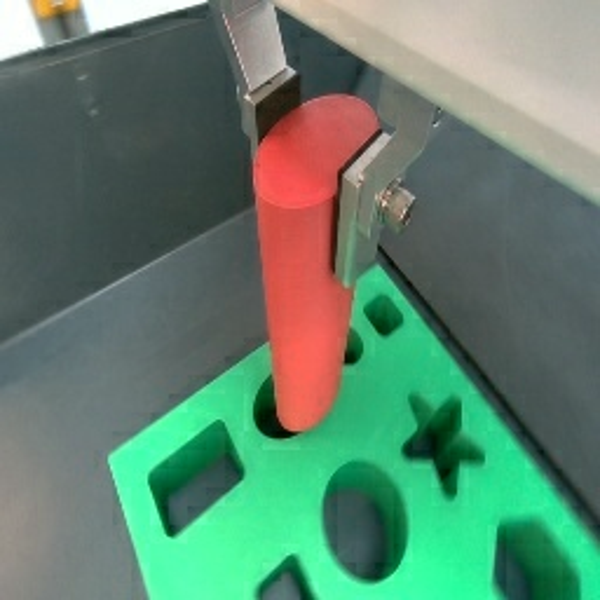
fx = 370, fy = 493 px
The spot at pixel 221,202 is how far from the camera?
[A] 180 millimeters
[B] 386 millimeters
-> B
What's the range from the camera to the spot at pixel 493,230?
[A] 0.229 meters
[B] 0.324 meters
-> B
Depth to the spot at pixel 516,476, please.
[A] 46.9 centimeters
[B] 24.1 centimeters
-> B
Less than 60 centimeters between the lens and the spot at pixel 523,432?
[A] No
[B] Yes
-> B
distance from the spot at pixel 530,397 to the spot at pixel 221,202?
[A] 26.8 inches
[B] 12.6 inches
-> B
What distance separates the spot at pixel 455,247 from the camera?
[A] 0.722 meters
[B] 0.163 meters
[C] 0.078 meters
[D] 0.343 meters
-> D
